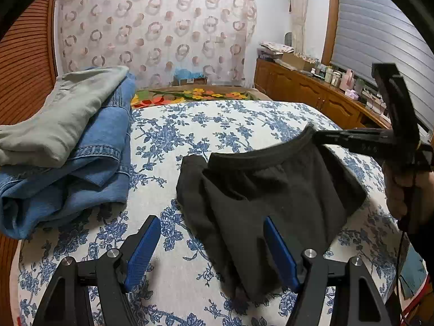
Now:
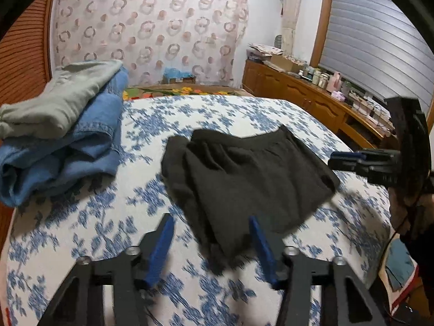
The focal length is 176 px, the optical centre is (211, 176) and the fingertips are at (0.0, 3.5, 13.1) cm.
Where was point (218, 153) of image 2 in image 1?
[239, 181]
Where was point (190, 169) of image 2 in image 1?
[209, 199]
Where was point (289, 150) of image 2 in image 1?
[314, 162]
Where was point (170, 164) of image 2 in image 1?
[186, 190]
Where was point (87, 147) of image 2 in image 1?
[90, 174]
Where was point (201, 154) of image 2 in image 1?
[220, 182]
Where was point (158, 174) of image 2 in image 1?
[174, 201]
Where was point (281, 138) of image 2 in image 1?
[304, 149]
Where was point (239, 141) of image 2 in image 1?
[260, 160]
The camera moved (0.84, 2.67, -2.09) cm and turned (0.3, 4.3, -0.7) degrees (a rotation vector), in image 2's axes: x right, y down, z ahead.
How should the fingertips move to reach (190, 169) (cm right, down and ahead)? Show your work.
Same point in image 1: (209, 199)
Lens distortion: small
With the camera's turn undone = (209, 199) rotated by (-0.3, -4.3, 0.7) degrees = (195, 200)
Shift in y = 200 - 169 = 31 px
Pixels from centre = 200 - 176 = 24 px
Depth = (focal length * move down - pixels from centre * move ahead) / shift = (176 * 2.67 - 24 * (-2.09)) / 31 = (469.92 - (-50.16)) / 31 = 520.08 / 31 = 16.8 cm
Right of the camera = (x - centre x) * depth / focal length = (190 - 211) * 16.8 / 176 = -2.0 cm
Down from the camera = (y - centre y) * depth / focal length = (169 - 176) * 16.8 / 176 = -0.7 cm
From the fingertips = (right, down, depth) - fingertips = (-2.0, -0.7, 16.8) - (0.0, 3.5, 13.1) = (-2.0, -4.2, 3.7) cm
If I closed now, would that point be between the fingertips? no
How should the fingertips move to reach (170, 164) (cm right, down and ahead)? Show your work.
Same point in image 1: (186, 190)
Lens distortion: small
With the camera's turn undone = (186, 190) rotated by (-0.3, -4.3, 0.7) degrees = (172, 191)
Shift in y = 191 - 164 = 27 px
Pixels from centre = 191 - 176 = 15 px
Depth = (focal length * move down - pixels from centre * move ahead) / shift = (176 * 2.67 - 15 * (-2.09)) / 27 = (469.92 - (-31.35)) / 27 = 501.27 / 27 = 18.6 cm
Right of the camera = (x - centre x) * depth / focal length = (170 - 211) * 18.6 / 176 = -4.3 cm
Down from the camera = (y - centre y) * depth / focal length = (164 - 176) * 18.6 / 176 = -1.3 cm
From the fingertips = (right, down, depth) - fingertips = (-4.3, -1.3, 18.6) - (0.0, 3.5, 13.1) = (-4.3, -4.8, 5.5) cm
If I closed now, would that point be between the fingertips? no
